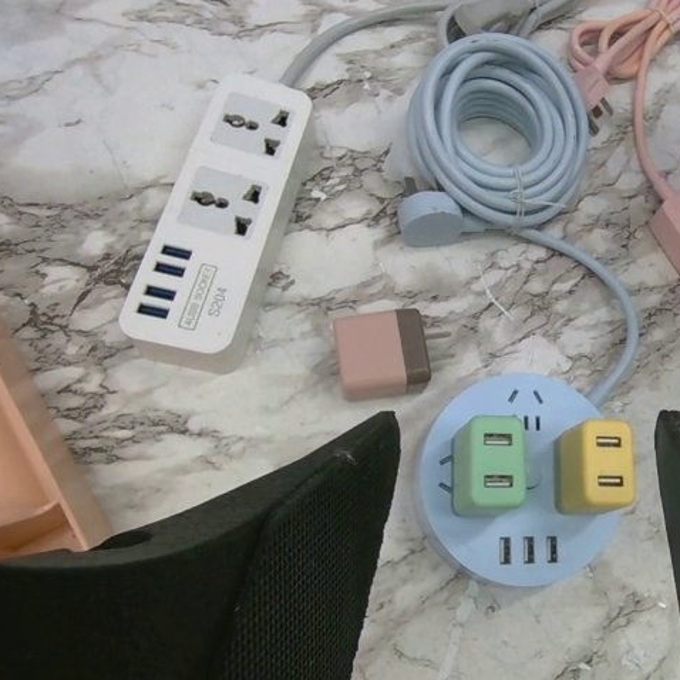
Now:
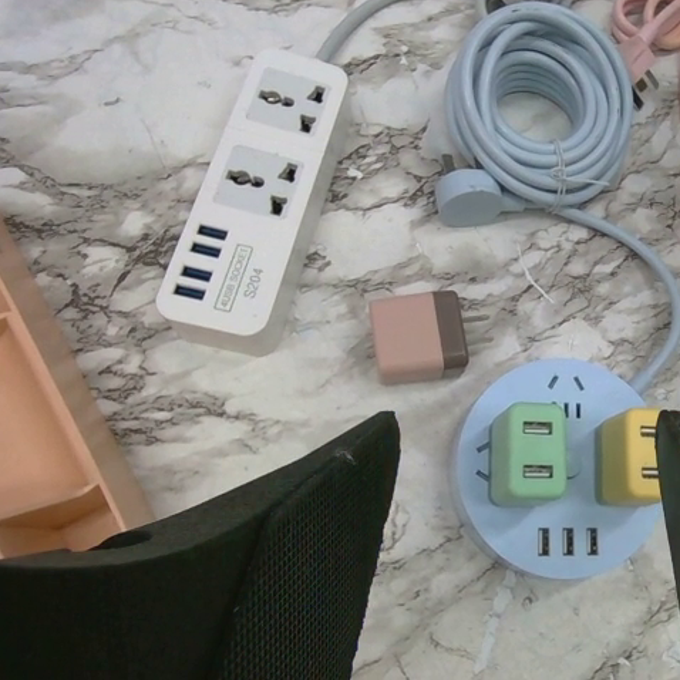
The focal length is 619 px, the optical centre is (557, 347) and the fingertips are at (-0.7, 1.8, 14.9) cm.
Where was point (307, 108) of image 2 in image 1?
[272, 132]
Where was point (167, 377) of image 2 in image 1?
[128, 396]
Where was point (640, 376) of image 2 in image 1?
[598, 389]
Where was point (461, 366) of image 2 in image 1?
[424, 381]
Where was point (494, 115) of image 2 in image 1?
[455, 140]
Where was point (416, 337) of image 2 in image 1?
[379, 353]
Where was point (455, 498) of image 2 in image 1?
[419, 510]
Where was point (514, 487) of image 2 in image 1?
[476, 497]
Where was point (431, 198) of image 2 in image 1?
[394, 219]
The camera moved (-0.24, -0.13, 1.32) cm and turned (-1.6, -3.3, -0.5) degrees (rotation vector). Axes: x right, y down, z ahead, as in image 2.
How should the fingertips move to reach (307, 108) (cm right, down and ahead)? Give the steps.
Match in image 1: (272, 132)
Lens distortion: small
Corrected for the turn = (272, 132) rotated by (1.6, 3.3, 0.5) degrees = (313, 116)
Shift in y = 116 - 108 = 8 px, too small to triangulate
Estimated depth: about 31.8 cm
Right of the camera: about -13.0 cm
Down from the camera: about -12.4 cm
From the fingertips = (right, down, depth) - fingertips = (-13.0, -12.4, 31.8) - (-0.7, 1.8, 14.9) = (-12.3, -14.2, 16.9) cm
Between the fingers? no
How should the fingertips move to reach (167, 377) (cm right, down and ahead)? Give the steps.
Match in image 1: (128, 396)
Lens distortion: small
Corrected for the turn = (128, 396) rotated by (1.6, 3.3, 0.5) degrees = (179, 374)
Shift in x = 179 - 167 = 12 px
Pixels from centre = 179 - 557 = -378 px
Depth = (focal length * move right - pixels from centre * move ahead) / shift = (619 * (-0.24) - (-378) * 1.32) / 12 = (-148.56 - (-498.96)) / 12 = 350.4 / 12 = 29.2 cm
Right of the camera: about -18.6 cm
Down from the camera: about 1.4 cm
From the fingertips = (right, down, depth) - fingertips = (-18.6, 1.4, 29.2) - (-0.7, 1.8, 14.9) = (-17.9, -0.4, 14.3) cm
Between the fingers? no
